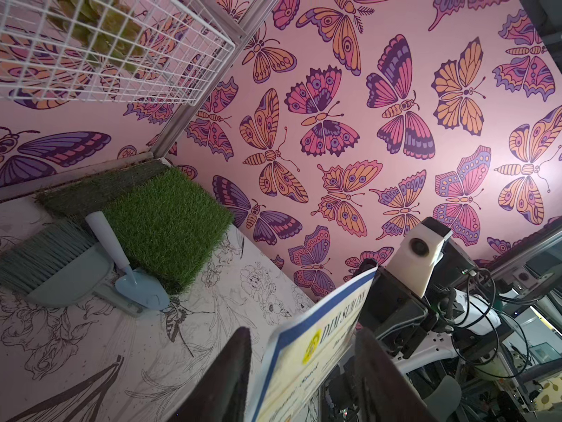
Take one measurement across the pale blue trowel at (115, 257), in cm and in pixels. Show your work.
Physical span ≈ 17.6 cm
Opposite edges: (90, 227), (157, 310)
Apparent span = √((157 − 90)² + (310 − 227)²) = 107 px
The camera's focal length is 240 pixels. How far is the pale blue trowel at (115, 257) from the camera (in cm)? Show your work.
Depth = focal length × physical span ÷ apparent span = 240 × 17.6 ÷ 107 = 39.5 cm
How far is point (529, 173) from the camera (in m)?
0.701
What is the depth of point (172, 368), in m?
0.394
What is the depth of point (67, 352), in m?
0.314
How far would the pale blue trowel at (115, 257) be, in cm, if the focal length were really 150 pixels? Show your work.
Depth = focal length × physical span ÷ apparent span = 150 × 17.6 ÷ 107 = 24.7 cm
